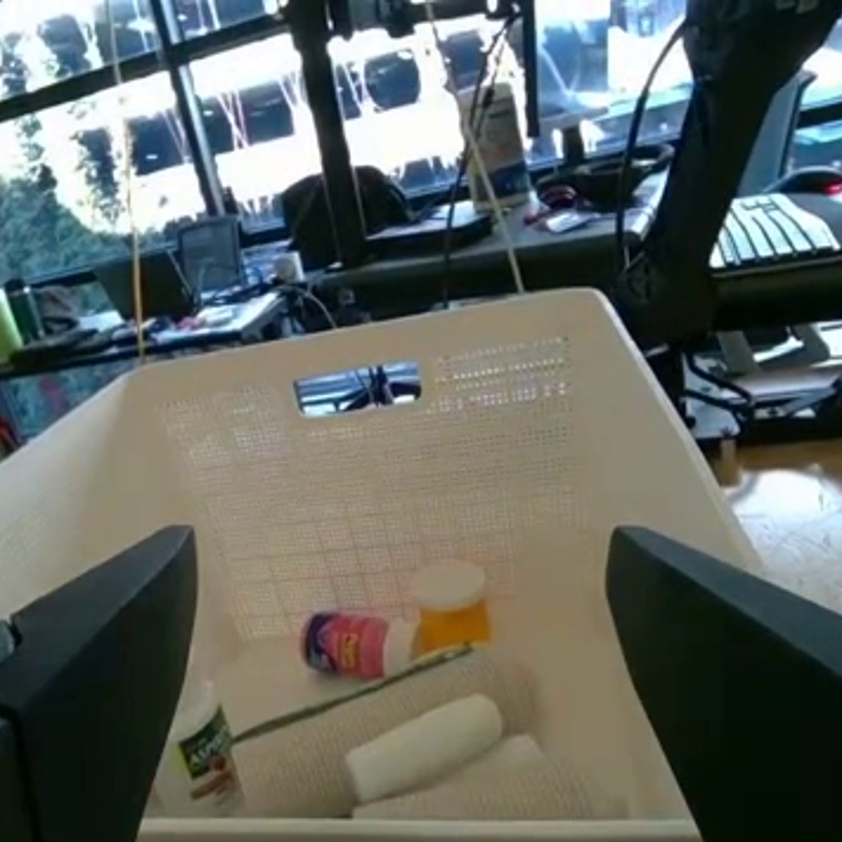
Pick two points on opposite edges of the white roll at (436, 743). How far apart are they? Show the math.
Actual span ≈ 8.5 cm
Opposite edges: (352, 786), (498, 713)
Span in the image = √((498 - 352)² + (786 - 713)²) = 163 px
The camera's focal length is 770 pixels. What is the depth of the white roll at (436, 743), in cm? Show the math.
Depth = focal length · actual span / span in the image = 770 · 8.5 / 163 = 40.2 cm
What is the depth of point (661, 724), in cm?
9.1
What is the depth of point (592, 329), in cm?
41.9
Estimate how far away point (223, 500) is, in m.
0.523
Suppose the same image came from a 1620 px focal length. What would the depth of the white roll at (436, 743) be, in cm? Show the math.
Depth = focal length · actual span / span in the image = 1620 · 8.5 / 163 = 84.5 cm
